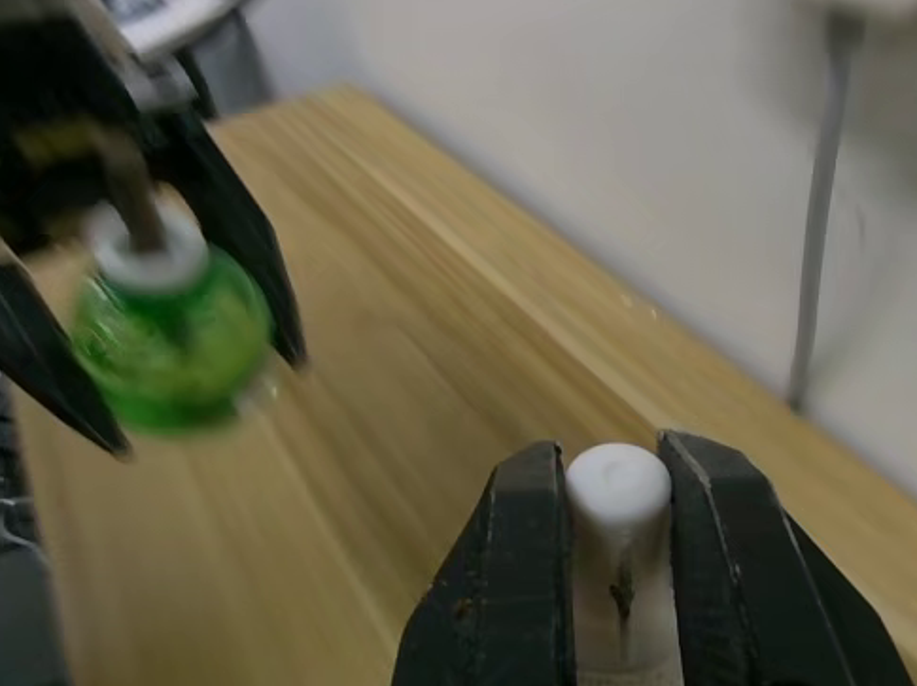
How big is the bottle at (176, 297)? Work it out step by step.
Real size ~ 4.9 cm
Opposite edges: (156, 432), (189, 217)
Size in the image = sqrt((189 - 156)**2 + (432 - 217)**2) = 218 px
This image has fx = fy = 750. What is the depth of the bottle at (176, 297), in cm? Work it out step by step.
Distance = focal length * real size / size in the image = 750 * 4.9 / 218 = 16.9 cm
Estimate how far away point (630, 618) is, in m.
0.09
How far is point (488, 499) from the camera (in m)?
0.08
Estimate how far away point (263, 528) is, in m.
0.29
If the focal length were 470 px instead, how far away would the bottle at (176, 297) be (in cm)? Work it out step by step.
Distance = focal length * real size / size in the image = 470 * 4.9 / 218 = 10.6 cm
